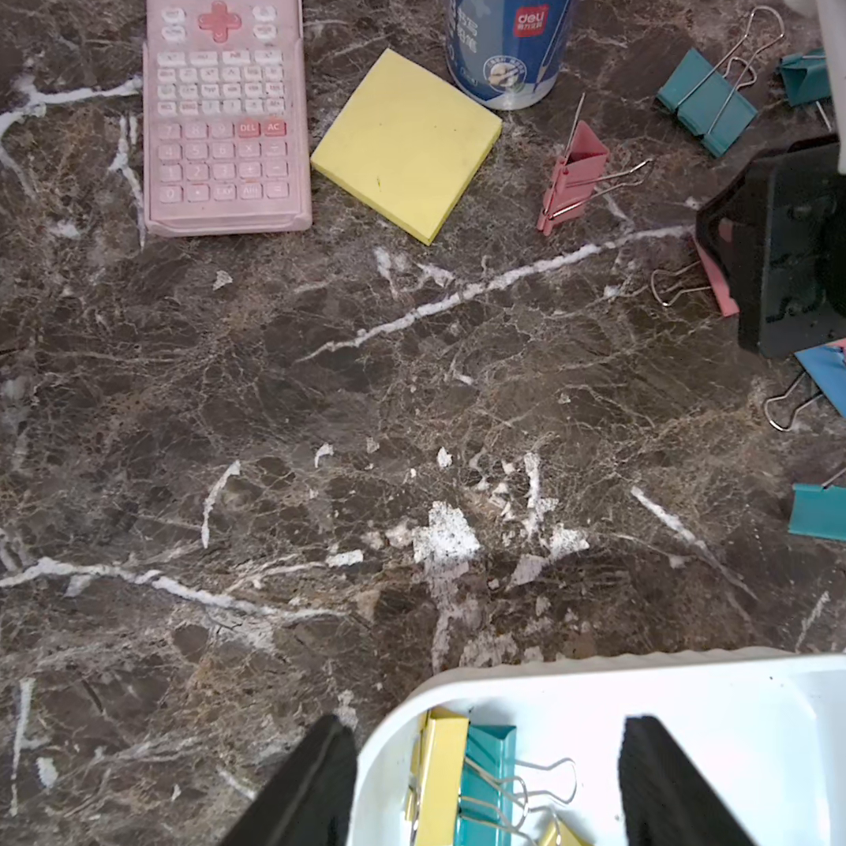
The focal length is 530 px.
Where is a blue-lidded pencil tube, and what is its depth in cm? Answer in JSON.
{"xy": [507, 24], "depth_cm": 25.1}
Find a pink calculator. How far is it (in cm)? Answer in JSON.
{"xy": [223, 58], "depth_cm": 27.6}
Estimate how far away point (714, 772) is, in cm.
26.4
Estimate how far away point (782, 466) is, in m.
0.291
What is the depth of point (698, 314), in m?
0.298
